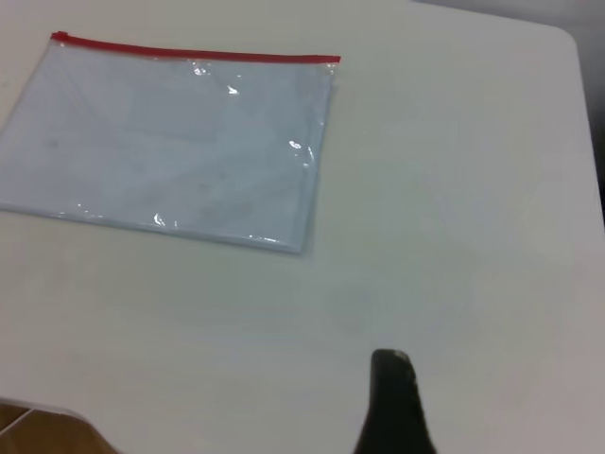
Q: I'm checking: pixel (402, 24) further than 50cm from the camera?
A: yes
Q: Along the viewing direction, how far away is pixel (577, 402)?
A: 46.9cm
Q: How much farther off is pixel (146, 65) than pixel (150, 290)?
A: 13.7cm
Q: Are the camera and pixel (473, 40) separated by more than 38cm?
A: yes
Q: For this image, determine the depth of pixel (238, 270).
A: 50.9cm
